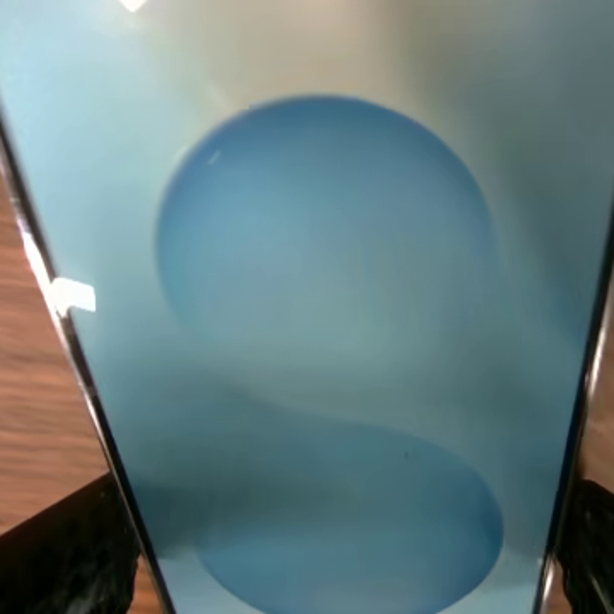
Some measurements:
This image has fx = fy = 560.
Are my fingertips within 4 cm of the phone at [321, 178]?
no
